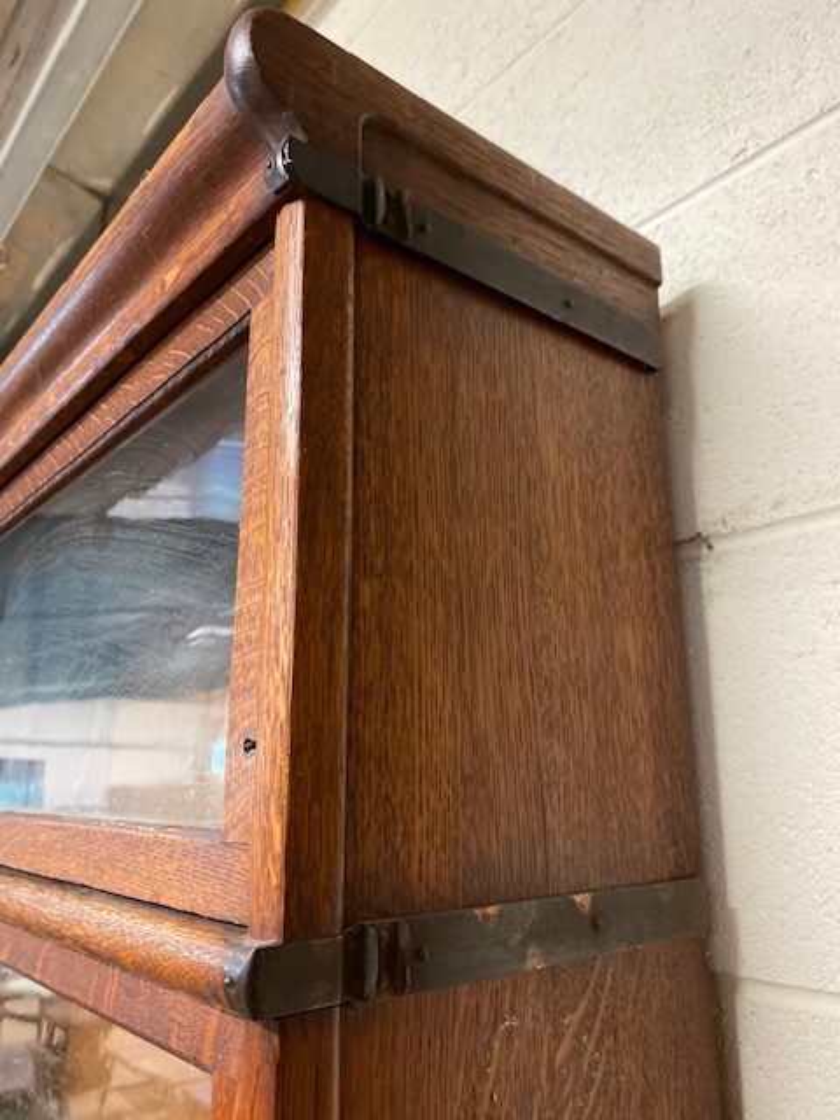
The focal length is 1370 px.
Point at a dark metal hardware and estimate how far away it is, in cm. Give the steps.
Location: (459, 949)
Edges: (224, 987), (704, 903)
Size in the image = √((704 - 224)² + (987 - 903)²) = 487 px
Actual size ≈ 25.0 cm
Depth = focal length × actual size / size in the image = 1370 × 25.0 / 487 = 70.3 cm
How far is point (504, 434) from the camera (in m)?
0.822
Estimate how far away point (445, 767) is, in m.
0.732
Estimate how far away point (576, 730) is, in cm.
80.9
